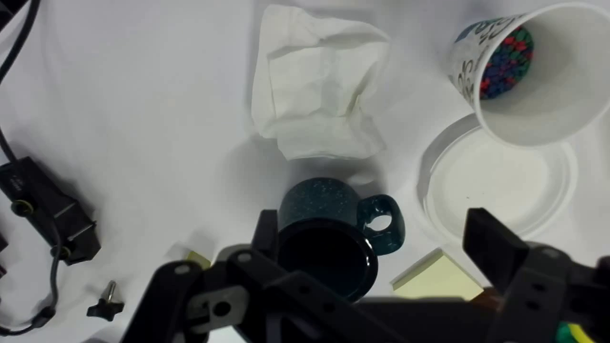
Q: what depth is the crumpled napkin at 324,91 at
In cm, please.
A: 33.0 centimetres.
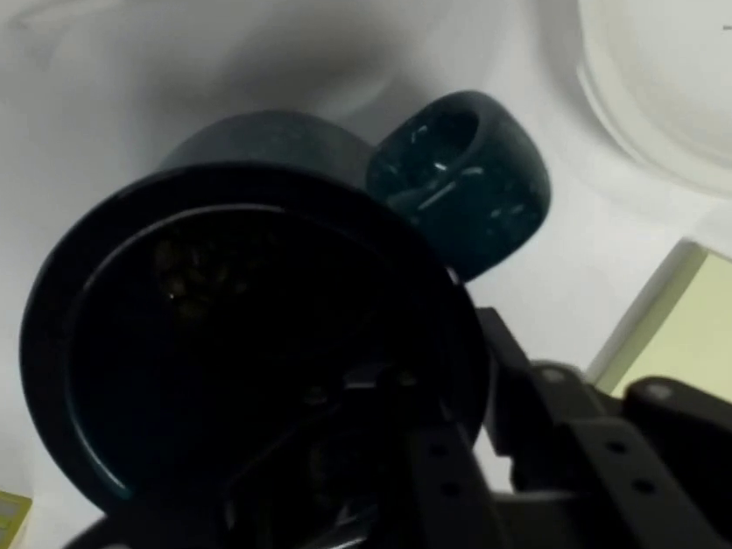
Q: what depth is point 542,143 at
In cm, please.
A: 21.4 centimetres.
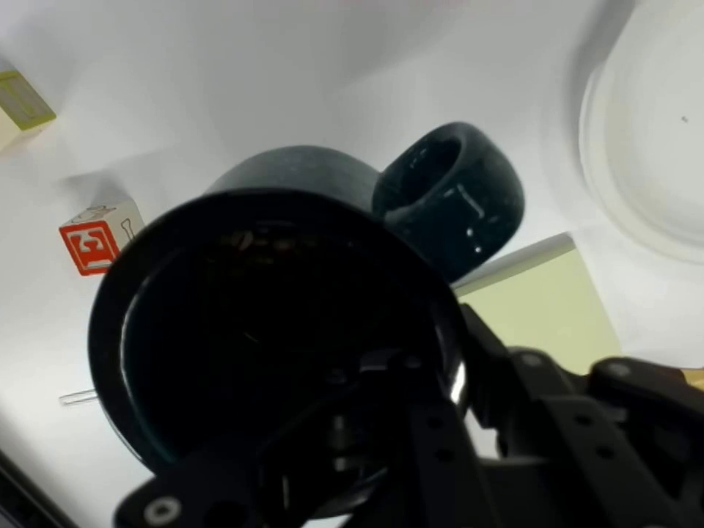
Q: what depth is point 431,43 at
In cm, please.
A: 24.2 centimetres.
